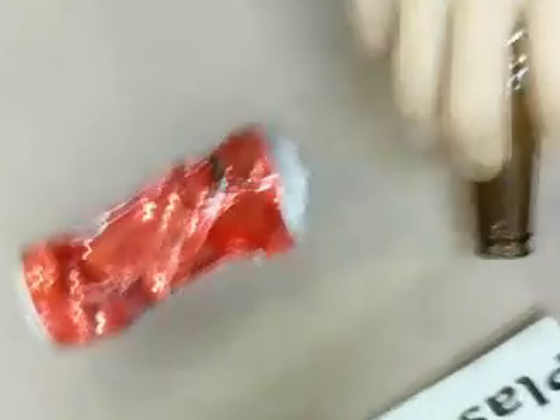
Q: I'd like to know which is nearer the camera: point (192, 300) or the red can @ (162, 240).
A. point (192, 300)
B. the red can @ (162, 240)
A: B
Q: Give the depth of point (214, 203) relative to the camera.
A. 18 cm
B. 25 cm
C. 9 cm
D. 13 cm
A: B
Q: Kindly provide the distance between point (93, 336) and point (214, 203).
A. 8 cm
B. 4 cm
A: A
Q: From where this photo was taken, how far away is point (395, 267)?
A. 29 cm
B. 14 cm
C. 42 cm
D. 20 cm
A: A
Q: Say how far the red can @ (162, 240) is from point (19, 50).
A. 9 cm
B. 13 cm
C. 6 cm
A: B
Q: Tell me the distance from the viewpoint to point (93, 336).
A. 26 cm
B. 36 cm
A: A
